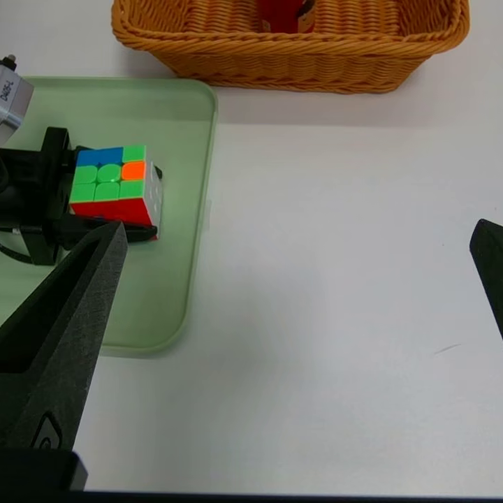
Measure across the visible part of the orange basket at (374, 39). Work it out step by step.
Real size ≈ 26.4 cm
Edge pixels: (127, 46), (455, 46)
Apparent size = 455 - 127 = 328 px
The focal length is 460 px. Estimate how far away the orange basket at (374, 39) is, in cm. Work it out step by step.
Depth = focal length × real size / apparent size = 460 × 26.4 / 328 = 37.0 cm
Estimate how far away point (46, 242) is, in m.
0.335
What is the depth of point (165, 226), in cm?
39.7
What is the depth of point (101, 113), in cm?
45.1
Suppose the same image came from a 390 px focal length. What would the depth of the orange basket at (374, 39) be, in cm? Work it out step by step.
Depth = focal length × real size / apparent size = 390 × 26.4 / 328 = 31.4 cm
